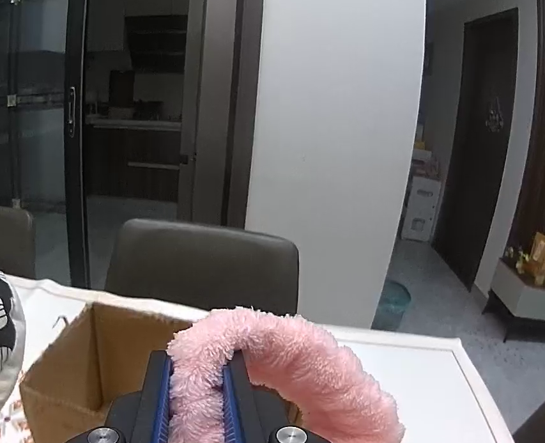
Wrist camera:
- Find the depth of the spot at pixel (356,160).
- The spot at pixel (356,160) sits about 1.42m away.
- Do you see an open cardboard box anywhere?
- Yes.
